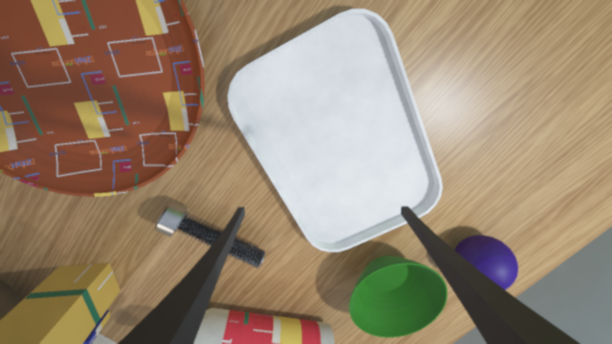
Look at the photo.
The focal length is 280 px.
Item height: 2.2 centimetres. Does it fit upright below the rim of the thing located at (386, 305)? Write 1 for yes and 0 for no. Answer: 1
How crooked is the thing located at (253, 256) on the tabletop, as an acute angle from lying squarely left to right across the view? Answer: 33°
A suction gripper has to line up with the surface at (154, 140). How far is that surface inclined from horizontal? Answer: 27°
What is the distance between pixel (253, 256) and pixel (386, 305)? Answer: 16.8 centimetres
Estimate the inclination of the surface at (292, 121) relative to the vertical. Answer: 90°
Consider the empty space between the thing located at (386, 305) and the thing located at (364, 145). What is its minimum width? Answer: 2.5 centimetres
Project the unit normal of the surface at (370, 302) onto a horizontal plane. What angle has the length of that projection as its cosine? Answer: 34°
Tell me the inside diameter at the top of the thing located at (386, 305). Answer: 9.8 centimetres
